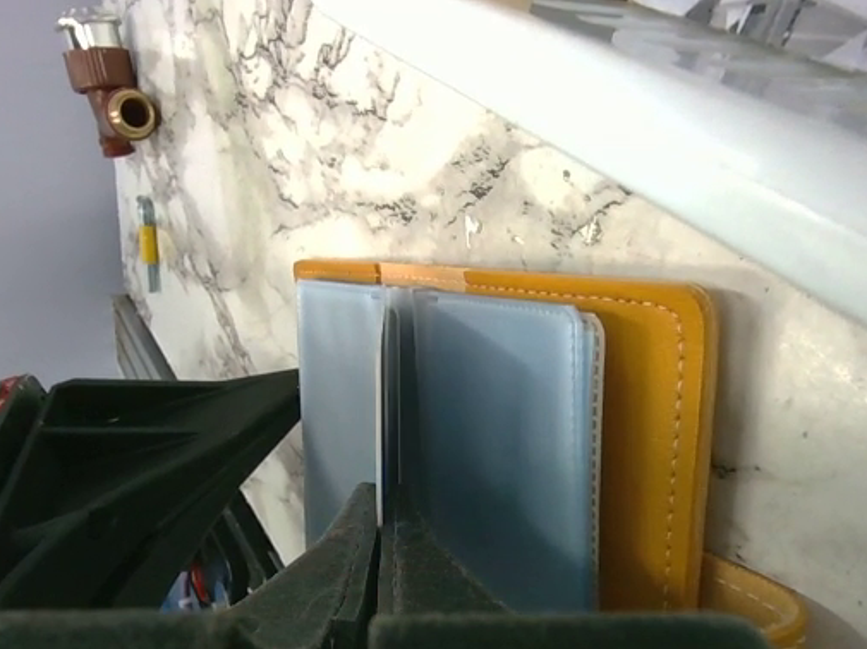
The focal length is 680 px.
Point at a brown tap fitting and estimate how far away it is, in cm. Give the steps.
Position in the image: (98, 64)
Opposite edges: (78, 92), (133, 69)
Apparent span = √((133 - 78)² + (92 - 69)²) = 60 px
Actual span ≈ 3.6 cm
Distance from the camera = focal length · actual span / apparent span = 680 · 3.6 / 60 = 40.8 cm
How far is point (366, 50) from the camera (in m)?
0.172
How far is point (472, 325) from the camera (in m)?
0.123
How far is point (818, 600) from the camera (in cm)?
9.1
